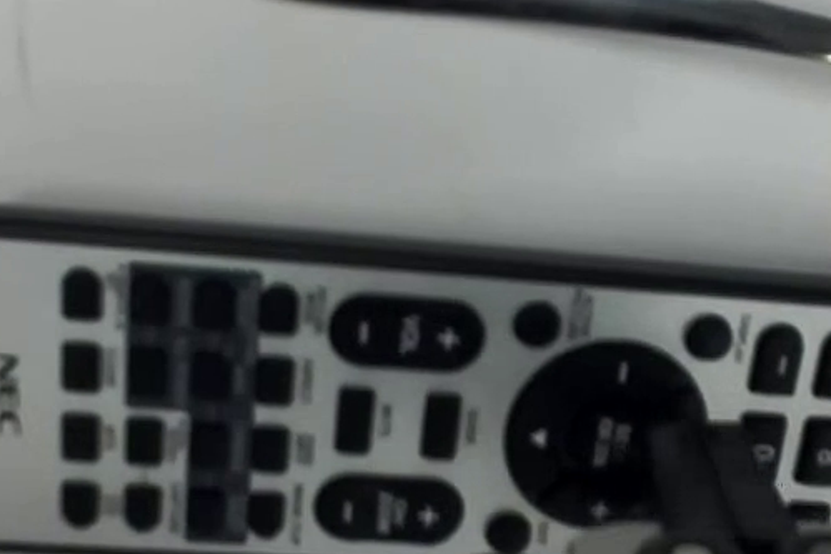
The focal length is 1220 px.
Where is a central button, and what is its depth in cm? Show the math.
Position in the image: (607, 388)
Edge pixels: (549, 514), (645, 345)
Span in pixels = sqrt((645 - 549)^2 + (514 - 345)^2) = 194 px
Actual span ≈ 3.0 cm
Distance = focal length * actual span / span in pixels = 1220 * 3.0 / 194 = 18.9 cm
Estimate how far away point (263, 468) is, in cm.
17.8
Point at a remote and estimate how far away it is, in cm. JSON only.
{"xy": [192, 393], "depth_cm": 17.3}
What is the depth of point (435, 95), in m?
0.181
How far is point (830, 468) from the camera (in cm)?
18.7
